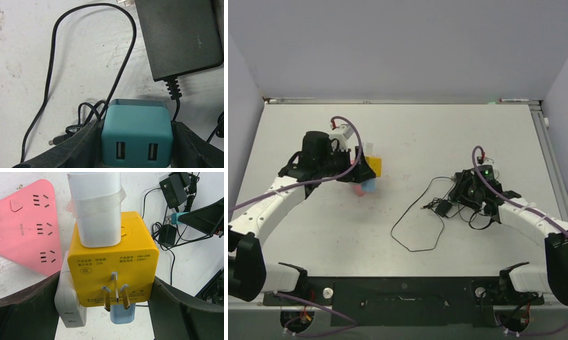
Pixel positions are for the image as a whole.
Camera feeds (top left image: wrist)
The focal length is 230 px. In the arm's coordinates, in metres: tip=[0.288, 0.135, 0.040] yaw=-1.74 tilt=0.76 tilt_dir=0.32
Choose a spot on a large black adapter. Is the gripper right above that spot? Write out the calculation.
Large black adapter: at (177, 19)
Spot straight below the gripper: (136, 124)
Offset right in the image ≈ 0.024 m
Offset up in the image ≈ 0.066 m
Image right, in the arm's axes = (cos(yaw), sin(yaw)) = (cos(-1.74), sin(-1.74)) = (-0.168, -0.986)
Image up, in the arm's axes = (-sin(yaw), cos(yaw)) = (0.986, -0.168)
Move = offset right · image right + offset up · image up = 0.024 · (-0.168, -0.986) + 0.066 · (0.986, -0.168) = (0.061, -0.035) m
Goal = tip + move = (0.288, 0.135) + (0.061, -0.035) = (0.349, 0.100) m
Distance to move = √(0.061² + (-0.035)²) = 0.070 m
Lined up (within 0.02 m)? 0.070 ≥ 0.02, so no
